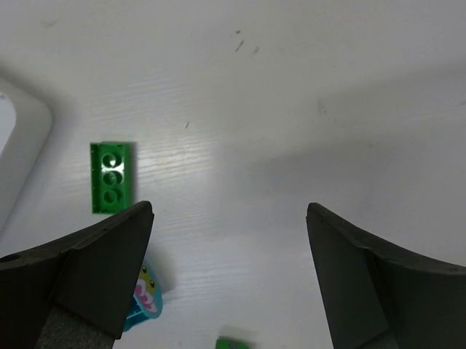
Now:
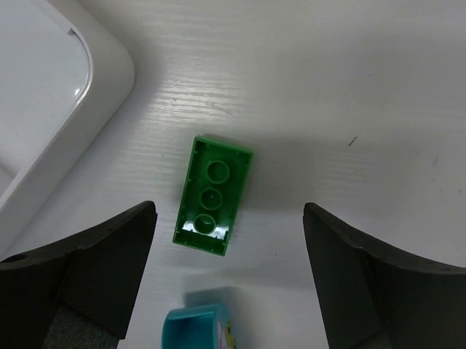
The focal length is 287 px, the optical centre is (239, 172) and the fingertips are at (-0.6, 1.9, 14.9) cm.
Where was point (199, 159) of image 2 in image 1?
[97, 157]
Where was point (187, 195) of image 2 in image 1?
[95, 180]
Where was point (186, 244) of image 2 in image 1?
[100, 213]
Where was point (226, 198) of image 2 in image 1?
[119, 177]
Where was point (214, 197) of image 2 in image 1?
[112, 177]
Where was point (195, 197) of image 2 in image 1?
[101, 181]
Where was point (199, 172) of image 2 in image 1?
[99, 165]
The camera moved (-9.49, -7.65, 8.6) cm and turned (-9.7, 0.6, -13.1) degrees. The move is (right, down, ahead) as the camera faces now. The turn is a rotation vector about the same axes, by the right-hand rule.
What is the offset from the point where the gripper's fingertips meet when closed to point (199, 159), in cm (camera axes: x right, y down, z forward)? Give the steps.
Match in image 1: (97, 157)
Lens distortion: small
Corrected for the turn = (97, 157) rotated by (9.7, -0.6, 13.1) degrees = (101, 74)
Shift in x = 101 - 199 = -98 px
Pixels from centre = 101 - 239 = -138 px
Depth = (focal length × move right - pixels from centre × move ahead) / shift = (287 × (-9.49) - (-138) × 8.6) / (-98) = (-2723.63 - (-1186.8)) / (-98) = -1536.83 / (-98) = 15.7 cm
Right of the camera = (x - centre x) × depth / focal length = (199 - 239) × 15.7 / 287 = -2.2 cm
Down from the camera = (y - centre y) × depth / focal length = (159 - 172) × 15.7 / 287 = -0.7 cm
Offset = (right, down, depth) - fingertips = (-2.2, -0.7, 15.7) - (-0.6, 1.9, 14.9) = (-1.6, -2.6, 0.8) cm
Would closing now pinch that exact spot? no
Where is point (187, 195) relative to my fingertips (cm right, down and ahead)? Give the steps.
Match in image 1: (95, 180)
Lens distortion: small
Corrected for the turn = (95, 180) rotated by (9.7, -0.6, 13.1) degrees = (96, 97)
Shift in y = 97 - 195 = -98 px
Pixels from centre = 97 - 172 = -75 px
Depth = (focal length × move down - pixels from centre × move ahead) / shift = (287 × (-7.65) - (-75) × 8.6) / (-98) = (-2195.55 - (-645)) / (-98) = -1550.55 / (-98) = 15.8 cm
Right of the camera = (x - centre x) × depth / focal length = (187 - 239) × 15.8 / 287 = -2.9 cm
Down from the camera = (y - centre y) × depth / focal length = (195 - 172) × 15.8 / 287 = 1.3 cm
Offset = (right, down, depth) - fingertips = (-2.9, 1.3, 15.8) - (-0.6, 1.9, 14.9) = (-2.3, -0.6, 0.9) cm
Would closing now pinch that exact spot? maybe
